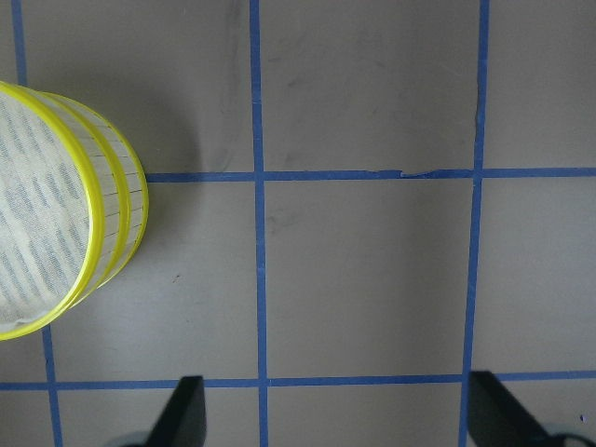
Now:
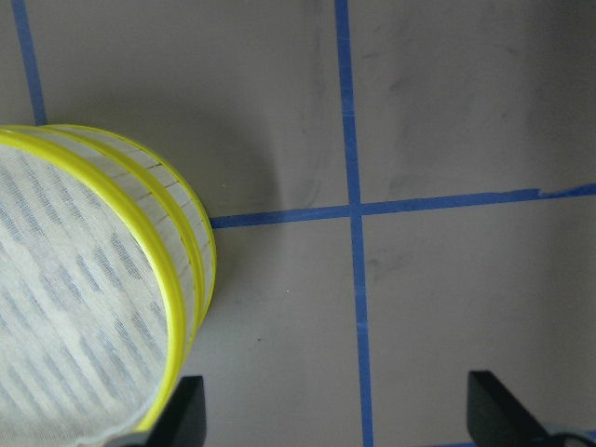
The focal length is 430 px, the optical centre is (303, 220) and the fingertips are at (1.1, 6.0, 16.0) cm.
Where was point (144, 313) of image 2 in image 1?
[78, 225]
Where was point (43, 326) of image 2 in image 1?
[2, 229]
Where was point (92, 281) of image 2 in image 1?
[42, 198]
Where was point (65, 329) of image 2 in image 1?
[19, 233]
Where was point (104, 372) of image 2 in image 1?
[44, 270]
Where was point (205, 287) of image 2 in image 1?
[132, 220]
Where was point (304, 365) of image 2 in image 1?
[213, 300]
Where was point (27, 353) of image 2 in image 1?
out of view
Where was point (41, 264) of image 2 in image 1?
[6, 182]
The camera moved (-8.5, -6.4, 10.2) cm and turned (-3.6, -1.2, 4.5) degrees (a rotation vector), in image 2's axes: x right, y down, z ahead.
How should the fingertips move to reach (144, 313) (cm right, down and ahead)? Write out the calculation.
Same point in image 1: (78, 225)
Lens distortion: small
With the camera's turn undone = (78, 225) rotated by (3.6, 1.2, -4.5) degrees = (89, 215)
Shift in y = 215 - 313 = -98 px
Pixels from centre = 215 - 220 = -5 px
Depth = (focal length * move down - pixels from centre * move ahead) / shift = (430 * (-6.4) - (-5) * 10.2) / (-98) = (-2752 - (-51)) / (-98) = -2701 / (-98) = 27.6 cm
Right of the camera = (x - centre x) * depth / focal length = (144 - 303) * 27.6 / 430 = -10.2 cm
Down from the camera = (y - centre y) * depth / focal length = (313 - 220) * 27.6 / 430 = 6.0 cm
Offset = (right, down, depth) - fingertips = (-10.2, 6.0, 27.6) - (1.1, 6.0, 16.0) = (-11.3, 0.0, 11.6) cm
If I closed now, would that point be between the fingertips? no
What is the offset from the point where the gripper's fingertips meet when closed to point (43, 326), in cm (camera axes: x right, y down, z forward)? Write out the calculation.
Same point in image 1: (2, 229)
Lens distortion: small
With the camera's turn undone = (2, 229) rotated by (3.6, 1.2, -4.5) degrees = (16, 225)
Shift in y = 225 - 326 = -101 px
Pixels from centre = 225 - 220 = 5 px
Depth = (focal length * move down - pixels from centre * move ahead) / shift = (430 * (-6.4) - 5 * 10.2) / (-101) = (-2752 - 51) / (-101) = -2803 / (-101) = 27.8 cm
Right of the camera = (x - centre x) * depth / focal length = (43 - 303) * 27.8 / 430 = -16.8 cm
Down from the camera = (y - centre y) * depth / focal length = (326 - 220) * 27.8 / 430 = 6.9 cm
Offset = (right, down, depth) - fingertips = (-16.8, 6.9, 27.8) - (1.1, 6.0, 16.0) = (-17.9, 0.9, 11.8) cm
If I closed now, would that point be between the fingertips? no
